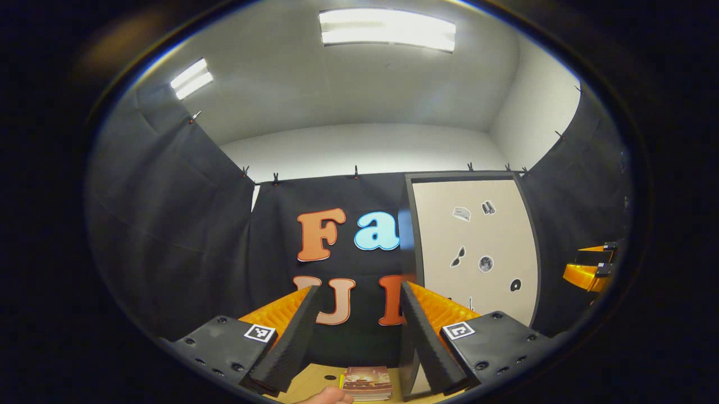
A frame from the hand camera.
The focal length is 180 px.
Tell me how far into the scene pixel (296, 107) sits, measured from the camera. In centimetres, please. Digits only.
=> 182.9
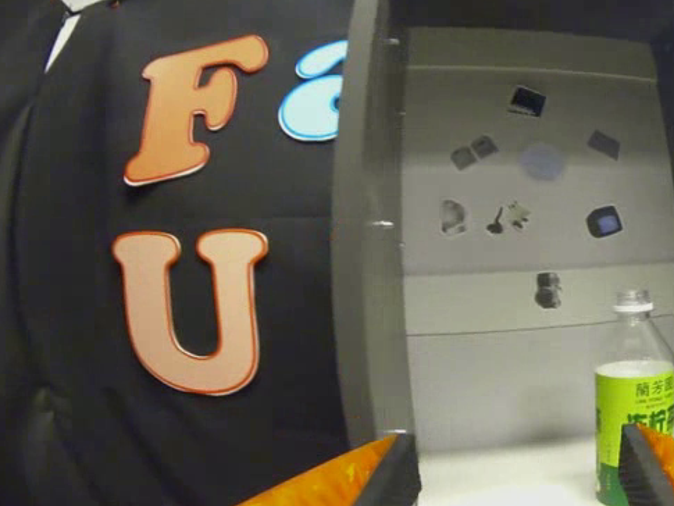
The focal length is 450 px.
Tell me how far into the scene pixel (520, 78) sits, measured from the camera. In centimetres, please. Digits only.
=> 49.8
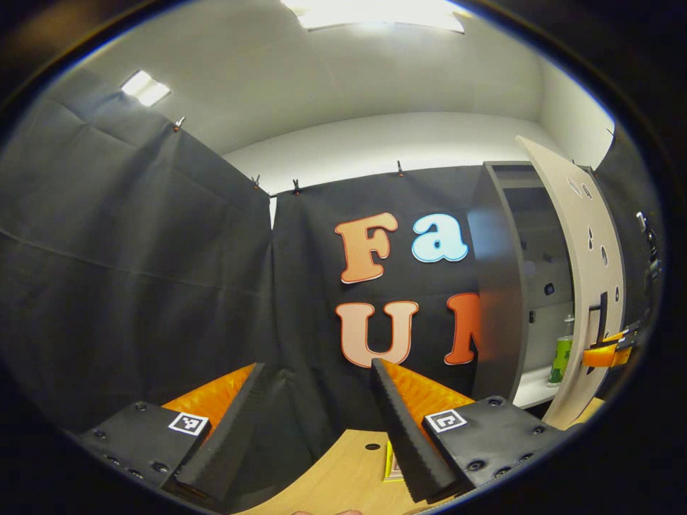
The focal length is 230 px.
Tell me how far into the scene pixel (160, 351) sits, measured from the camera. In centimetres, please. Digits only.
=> 40.7
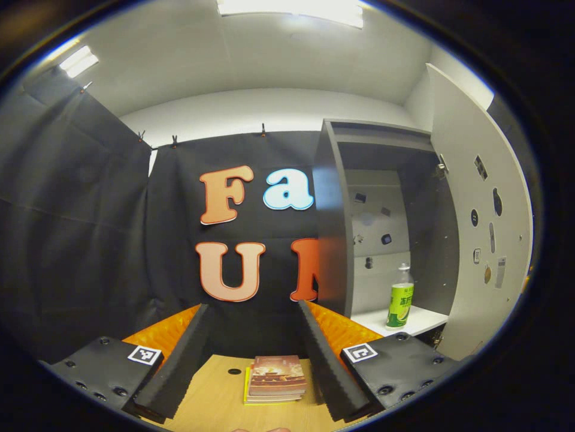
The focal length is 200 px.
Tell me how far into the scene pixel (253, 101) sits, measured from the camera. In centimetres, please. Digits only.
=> 164.2
